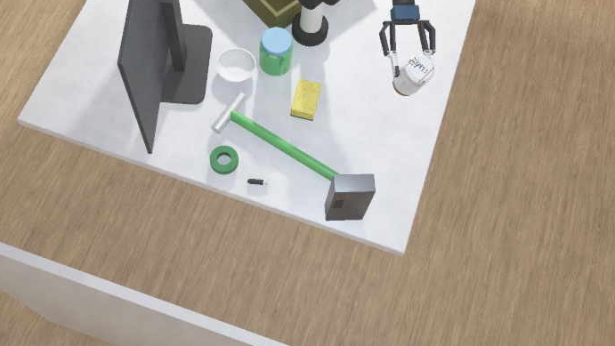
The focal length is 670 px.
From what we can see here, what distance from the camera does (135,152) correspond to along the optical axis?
1525 millimetres

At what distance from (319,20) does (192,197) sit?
1.029 meters

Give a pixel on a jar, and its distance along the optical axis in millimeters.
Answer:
(276, 52), 1533 millimeters

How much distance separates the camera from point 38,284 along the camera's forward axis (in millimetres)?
1395

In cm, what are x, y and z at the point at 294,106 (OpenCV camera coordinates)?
(-3.1, -15.5, 156.1)

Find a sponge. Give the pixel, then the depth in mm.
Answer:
(305, 100), 1570 mm

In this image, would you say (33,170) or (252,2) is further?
(33,170)

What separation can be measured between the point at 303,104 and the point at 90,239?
1134 millimetres

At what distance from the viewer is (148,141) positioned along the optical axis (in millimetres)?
1353

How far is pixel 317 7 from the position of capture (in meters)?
1.548

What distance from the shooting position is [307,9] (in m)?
1.559

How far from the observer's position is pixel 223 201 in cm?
241.9

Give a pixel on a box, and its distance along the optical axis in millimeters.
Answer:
(349, 197), 1361 millimeters

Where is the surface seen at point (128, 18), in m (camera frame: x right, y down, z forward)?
(-0.296, -0.256, 1.108)

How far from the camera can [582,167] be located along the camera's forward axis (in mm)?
2582

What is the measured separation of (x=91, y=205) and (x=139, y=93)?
1.260m

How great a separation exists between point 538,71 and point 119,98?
71.71 inches

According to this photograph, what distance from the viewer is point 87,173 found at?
2.418m
